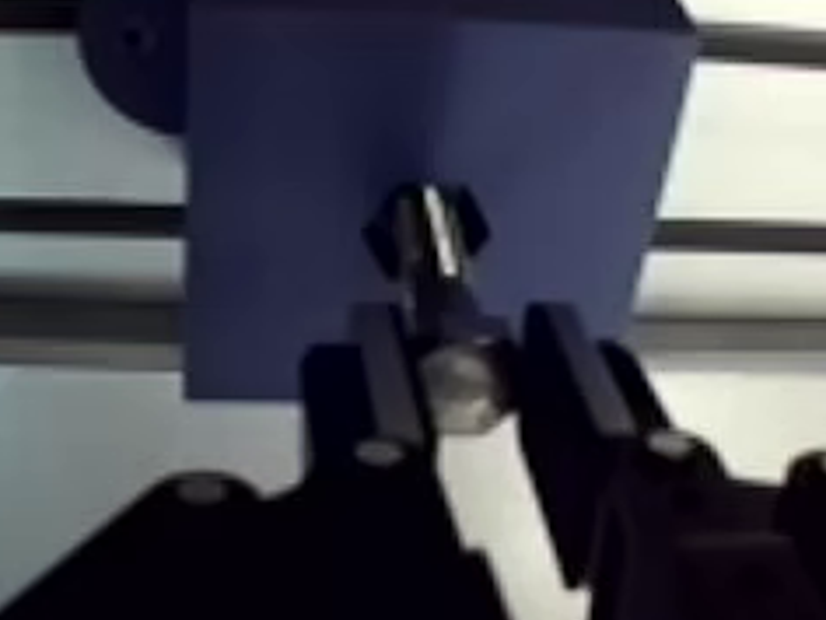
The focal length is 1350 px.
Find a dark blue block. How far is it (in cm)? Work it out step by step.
Location: (442, 29)
Edge pixels: (191, 118), (670, 136)
Size in pixels = sqrt((670 - 191)^2 + (136 - 118)^2) = 479 px
Actual size: about 7.2 cm
Depth = focal length * actual size / size in pixels = 1350 * 7.2 / 479 = 20.3 cm
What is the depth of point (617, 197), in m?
0.203
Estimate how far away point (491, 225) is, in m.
0.206
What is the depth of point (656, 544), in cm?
11.9
